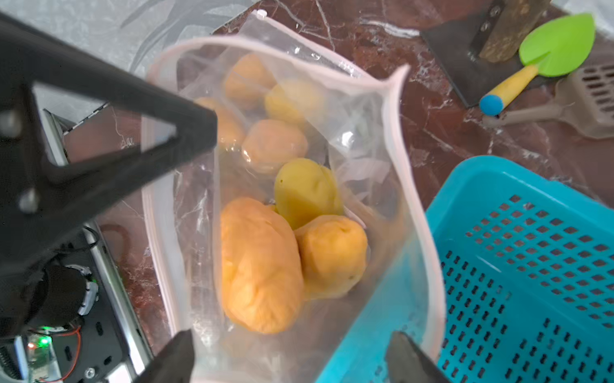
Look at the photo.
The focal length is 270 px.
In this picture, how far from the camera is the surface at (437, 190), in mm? 343 mm
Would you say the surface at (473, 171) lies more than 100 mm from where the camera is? Yep
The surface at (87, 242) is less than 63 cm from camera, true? Yep
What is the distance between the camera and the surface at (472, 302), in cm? 29.6 cm
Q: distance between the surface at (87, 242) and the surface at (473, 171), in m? 0.449 m
